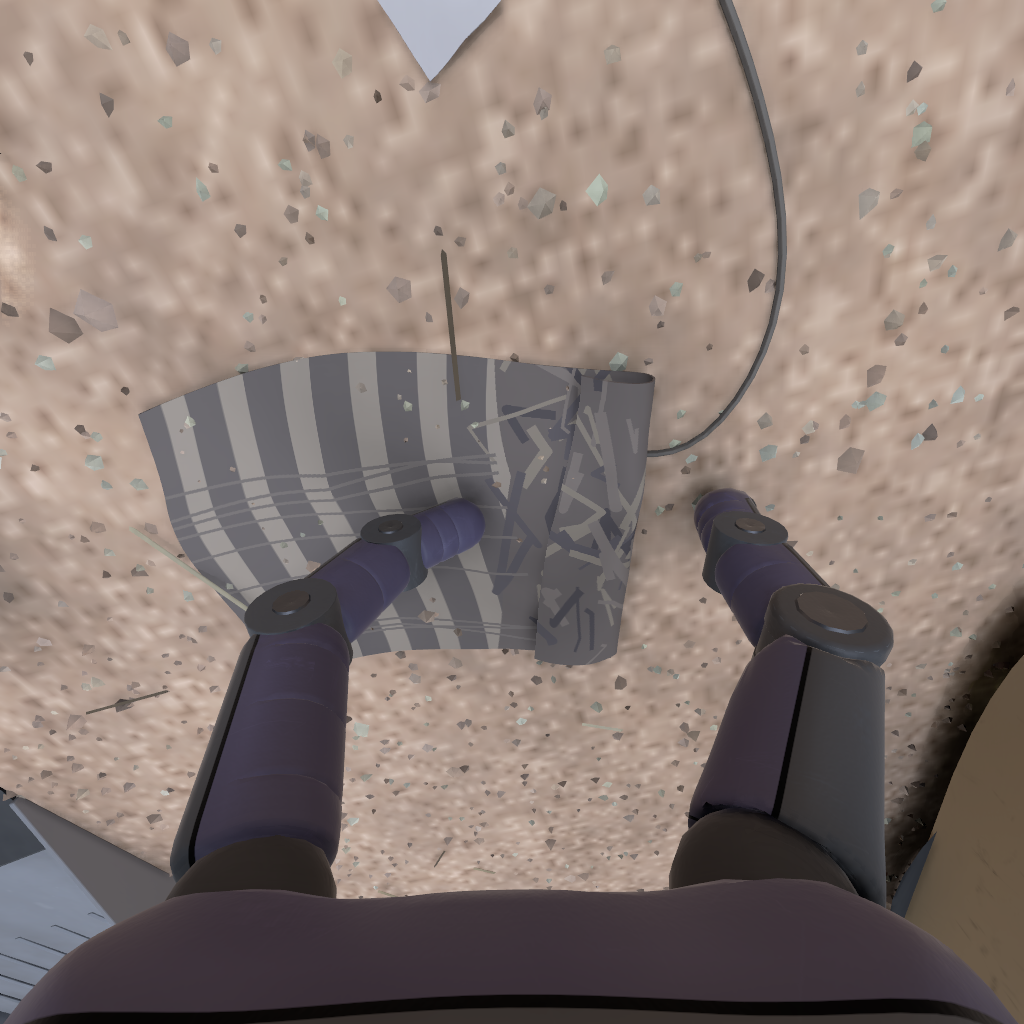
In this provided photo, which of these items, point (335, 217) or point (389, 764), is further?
point (389, 764)

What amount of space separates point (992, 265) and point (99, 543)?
0.28 metres

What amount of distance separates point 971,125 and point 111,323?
0.22 meters

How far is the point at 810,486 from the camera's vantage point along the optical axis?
145 millimetres

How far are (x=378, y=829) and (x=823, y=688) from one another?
0.25 m

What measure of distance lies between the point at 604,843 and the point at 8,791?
29.8cm

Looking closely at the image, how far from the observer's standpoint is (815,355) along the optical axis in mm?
125

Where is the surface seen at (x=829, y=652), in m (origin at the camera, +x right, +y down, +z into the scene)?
(0.054, 0.024, 0.074)

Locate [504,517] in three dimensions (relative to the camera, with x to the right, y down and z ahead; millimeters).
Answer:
(-2, 2, 144)

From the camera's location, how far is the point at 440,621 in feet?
0.54

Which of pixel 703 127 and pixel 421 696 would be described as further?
pixel 421 696

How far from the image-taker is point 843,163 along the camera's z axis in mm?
104

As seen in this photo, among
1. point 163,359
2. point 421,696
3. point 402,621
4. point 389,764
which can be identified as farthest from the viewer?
point 389,764

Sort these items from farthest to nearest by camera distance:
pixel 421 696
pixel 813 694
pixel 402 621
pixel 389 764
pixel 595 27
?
pixel 389 764
pixel 421 696
pixel 402 621
pixel 595 27
pixel 813 694

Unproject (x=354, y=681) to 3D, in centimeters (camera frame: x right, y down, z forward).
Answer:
(-6.5, 7.0, 17.9)

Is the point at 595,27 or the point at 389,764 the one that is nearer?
the point at 595,27

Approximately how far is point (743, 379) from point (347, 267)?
4.46 inches

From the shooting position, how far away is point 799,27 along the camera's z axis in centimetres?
9.2

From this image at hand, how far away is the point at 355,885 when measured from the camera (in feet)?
0.85

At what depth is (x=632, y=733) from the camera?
0.20 meters

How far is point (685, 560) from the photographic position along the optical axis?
0.16 m

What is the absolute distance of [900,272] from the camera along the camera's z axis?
11.6 centimetres

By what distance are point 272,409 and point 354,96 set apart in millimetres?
76
